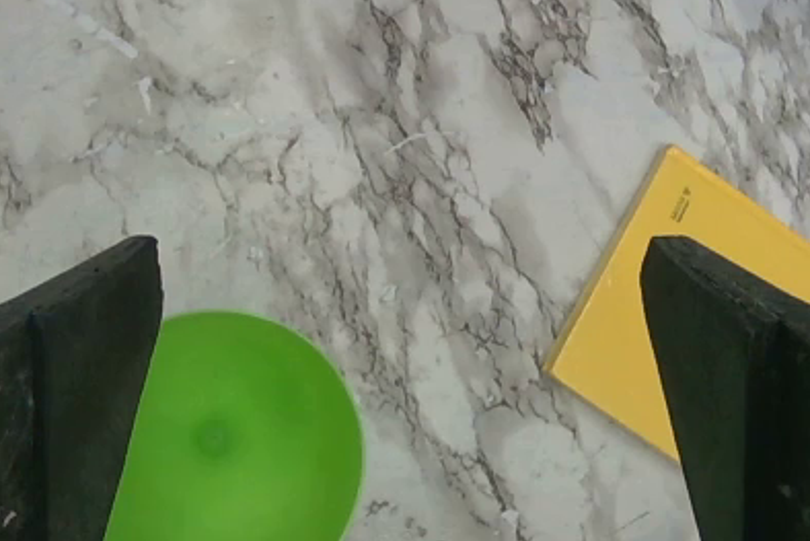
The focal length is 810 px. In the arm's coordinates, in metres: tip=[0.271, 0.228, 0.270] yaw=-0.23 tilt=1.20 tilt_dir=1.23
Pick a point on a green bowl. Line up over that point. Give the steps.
Green bowl: pixel (241, 482)
Going straight down, the gripper lands at: (276, 345)
Offset right in the image: about -0.016 m
Offset up in the image: about -0.053 m
Image right, in the arm's axes = (cos(yaw), sin(yaw)) = (cos(-0.23), sin(-0.23)) = (0.974, -0.228)
Image up, in the arm's axes = (-sin(yaw), cos(yaw)) = (0.228, 0.974)
Move = offset right * image right + offset up * image up = -0.016 * (0.974, -0.228) + (-0.053) * (0.228, 0.974) = (-0.028, -0.048) m
Goal = tip + move = (0.271, 0.228) + (-0.028, -0.048) = (0.243, 0.180) m
Distance to move = sqrt((-0.028)^2 + (-0.048)^2) = 0.056 m
Lined up to begin with (within 0.02 m)? 0.056 >= 0.02, so no
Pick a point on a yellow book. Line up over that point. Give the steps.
Yellow book: pixel (603, 358)
Going straight down, the gripper lands at: (276, 345)
Offset right in the image: about 0.164 m
Offset up in the image: about -0.006 m
Image right, in the arm's axes = (cos(yaw), sin(yaw)) = (cos(-0.23), sin(-0.23)) = (0.974, -0.228)
Image up, in the arm's axes = (-sin(yaw), cos(yaw)) = (0.228, 0.974)
Move = offset right * image right + offset up * image up = 0.164 * (0.974, -0.228) + (-0.006) * (0.228, 0.974) = (0.158, -0.043) m
Goal = tip + move = (0.271, 0.228) + (0.158, -0.043) = (0.429, 0.185) m
Distance to move = sqrt(0.158^2 + (-0.043)^2) = 0.164 m
Lined up to begin with (within 0.02 m)? 0.164 >= 0.02, so no
